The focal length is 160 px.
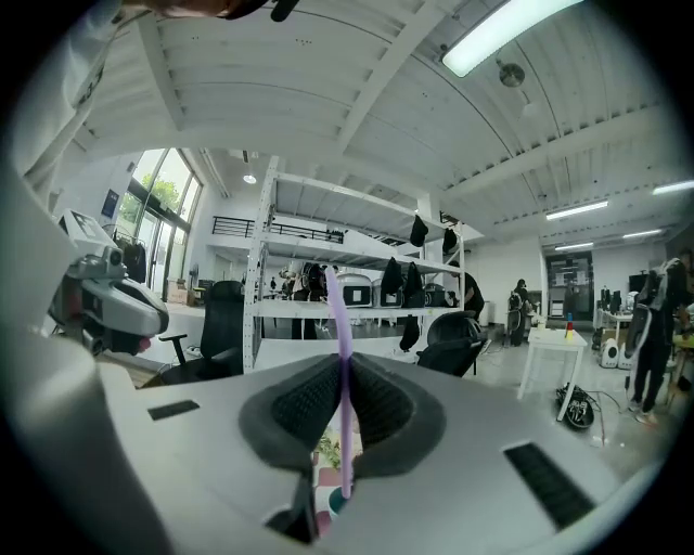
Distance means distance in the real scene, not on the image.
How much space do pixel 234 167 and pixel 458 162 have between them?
6892 mm

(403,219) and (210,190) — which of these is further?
(210,190)

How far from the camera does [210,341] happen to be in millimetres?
1061

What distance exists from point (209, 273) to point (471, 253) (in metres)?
9.927

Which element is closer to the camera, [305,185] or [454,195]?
[305,185]

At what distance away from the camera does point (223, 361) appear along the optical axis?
2.438ft

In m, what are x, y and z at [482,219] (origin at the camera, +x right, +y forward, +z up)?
(2.967, 2.882, 1.219)

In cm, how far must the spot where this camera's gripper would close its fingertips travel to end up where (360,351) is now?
132.8

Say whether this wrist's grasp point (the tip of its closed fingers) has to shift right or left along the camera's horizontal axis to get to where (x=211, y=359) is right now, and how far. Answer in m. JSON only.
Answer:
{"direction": "left", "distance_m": 0.755}

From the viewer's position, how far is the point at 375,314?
1.108 meters

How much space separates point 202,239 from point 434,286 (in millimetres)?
7627

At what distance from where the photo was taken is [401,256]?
122.4 centimetres

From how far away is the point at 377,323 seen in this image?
4207 millimetres

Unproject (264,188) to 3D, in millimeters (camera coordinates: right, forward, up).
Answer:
(-507, 869, 533)

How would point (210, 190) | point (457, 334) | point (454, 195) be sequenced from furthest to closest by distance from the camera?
point (210, 190) > point (454, 195) > point (457, 334)

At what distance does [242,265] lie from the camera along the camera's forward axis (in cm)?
681.7

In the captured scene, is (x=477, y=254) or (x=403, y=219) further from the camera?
(x=477, y=254)

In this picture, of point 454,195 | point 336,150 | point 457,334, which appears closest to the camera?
point 457,334

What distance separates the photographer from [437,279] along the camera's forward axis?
6.502 feet

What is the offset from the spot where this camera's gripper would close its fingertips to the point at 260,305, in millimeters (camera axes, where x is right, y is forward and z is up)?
(-524, 823, -134)

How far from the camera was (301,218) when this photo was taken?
1538 mm

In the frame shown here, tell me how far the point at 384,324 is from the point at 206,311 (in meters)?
4.034

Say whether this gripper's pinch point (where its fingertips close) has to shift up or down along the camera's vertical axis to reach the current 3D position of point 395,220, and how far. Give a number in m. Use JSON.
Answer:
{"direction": "up", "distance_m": 0.577}

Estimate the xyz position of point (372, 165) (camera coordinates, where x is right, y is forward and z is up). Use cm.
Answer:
(31.7, 178.7, 135.9)

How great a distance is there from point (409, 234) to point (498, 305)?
3981mm

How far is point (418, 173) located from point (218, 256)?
828.7 cm

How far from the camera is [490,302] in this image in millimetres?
3678
